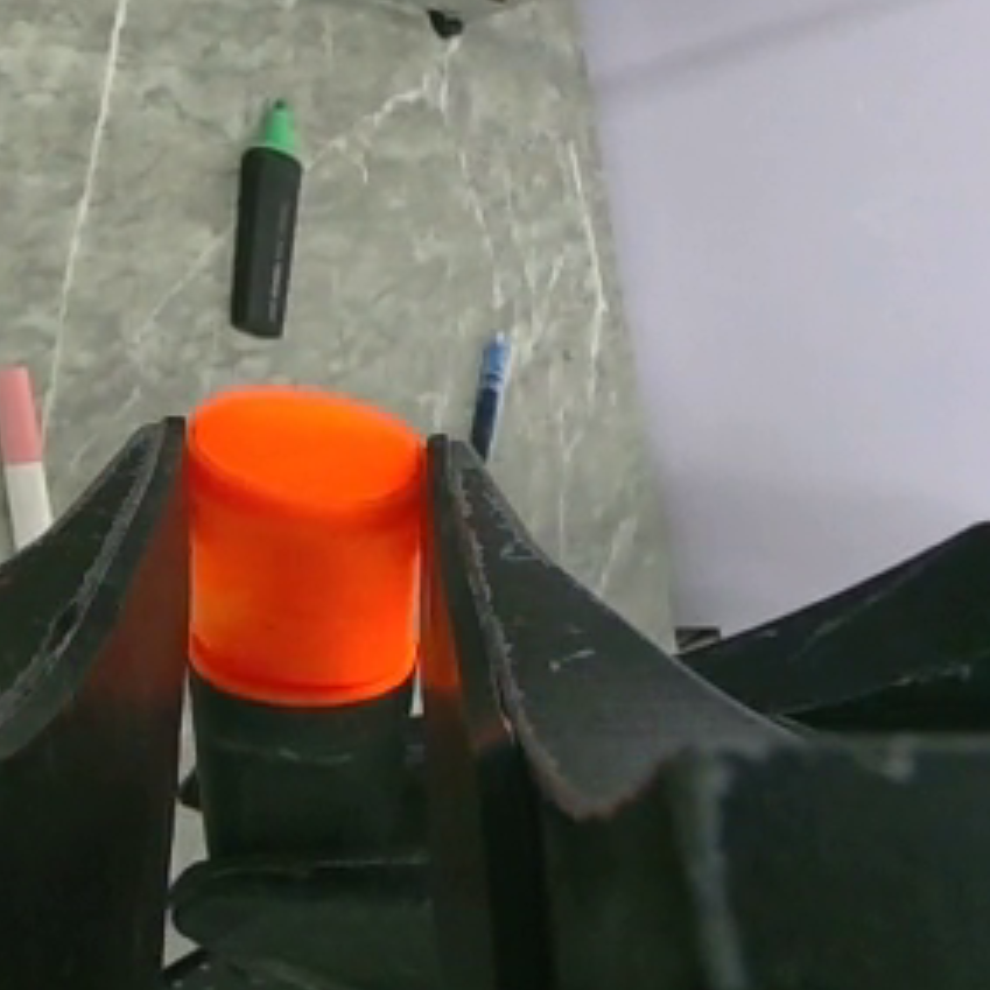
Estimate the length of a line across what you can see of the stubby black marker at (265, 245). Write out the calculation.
Physical size ≈ 9.8 cm
Opposite edges: (259, 337), (275, 103)
Apparent size = √((275 - 259)² + (337 - 103)²) = 235 px
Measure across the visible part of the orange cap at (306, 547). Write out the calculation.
Physical size ≈ 3.7 cm
Opposite edges: (306, 390), (306, 704)
Apparent size = 704 - 390 = 314 px
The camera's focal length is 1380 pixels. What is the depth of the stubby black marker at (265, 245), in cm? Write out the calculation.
Distance = focal length · physical size / apparent size = 1380 · 9.8 / 235 = 57.5 cm
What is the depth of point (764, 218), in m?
0.834
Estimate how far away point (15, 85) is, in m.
0.461
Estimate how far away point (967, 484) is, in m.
0.772
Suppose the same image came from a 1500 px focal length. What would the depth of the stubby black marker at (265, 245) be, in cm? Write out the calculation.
Distance = focal length · physical size / apparent size = 1500 · 9.8 / 235 = 62.6 cm
